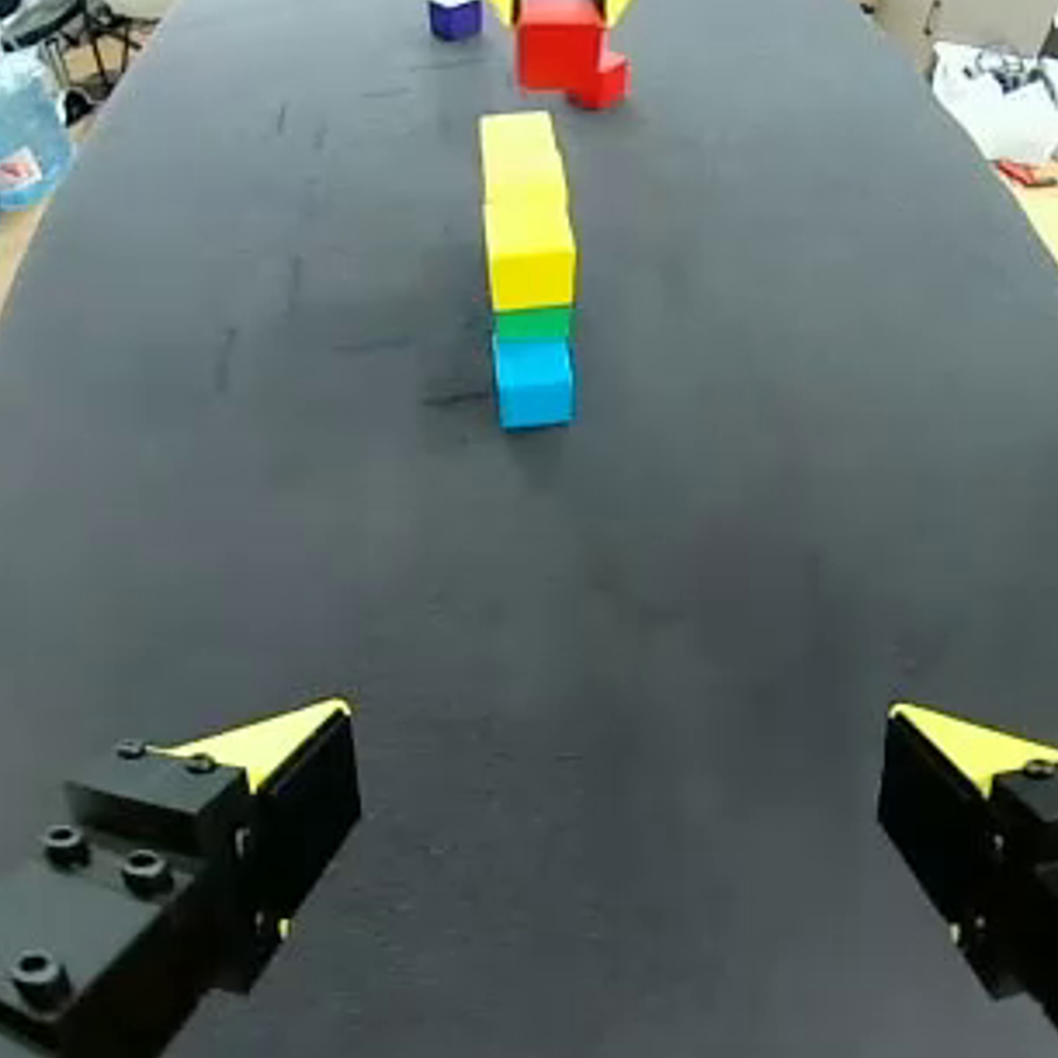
Input: Pick the nearer of the yellow cube at (x=525, y=227) and the purple cube at (x=456, y=15).
Output: the yellow cube
Input: Would the yellow cube at (x=525, y=227) go between two walls 0.5 in apart?
Output: no
